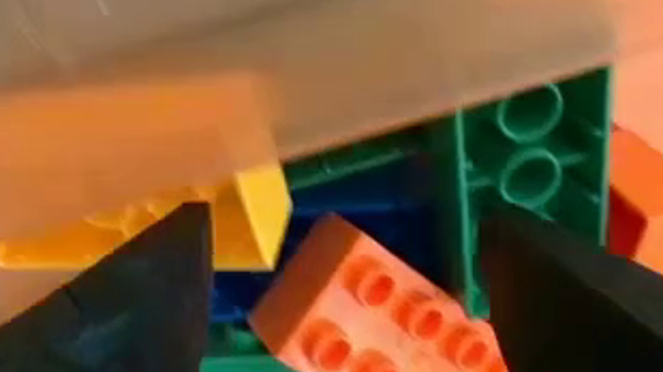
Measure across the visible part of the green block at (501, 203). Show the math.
Physical size ~ 3.4 cm
Edge pixels: (441, 221), (606, 174)
Size in pixels = sqrt((606 - 441)**2 + (221 - 174)**2) = 172 px
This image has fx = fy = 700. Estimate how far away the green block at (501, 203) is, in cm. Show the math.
Distance = focal length * physical size / size in pixels = 700 * 3.4 / 172 = 13.8 cm
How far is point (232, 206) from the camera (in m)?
0.128
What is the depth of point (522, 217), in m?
0.100
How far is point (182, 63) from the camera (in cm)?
14.7
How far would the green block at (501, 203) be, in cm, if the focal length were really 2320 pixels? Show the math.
Distance = focal length * physical size / size in pixels = 2320 * 3.4 / 172 = 45.9 cm
